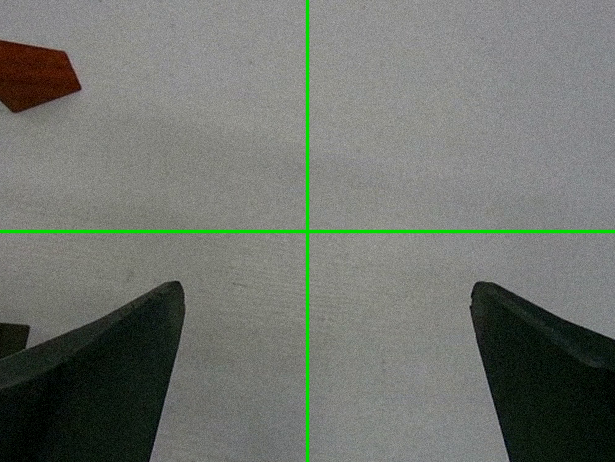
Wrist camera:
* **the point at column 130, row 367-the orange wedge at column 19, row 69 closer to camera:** the point at column 130, row 367
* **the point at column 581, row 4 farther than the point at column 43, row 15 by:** 52 mm
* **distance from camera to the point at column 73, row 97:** 300 mm
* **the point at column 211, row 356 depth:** 274 mm
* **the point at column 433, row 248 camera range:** 303 mm
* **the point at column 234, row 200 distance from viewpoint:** 296 mm
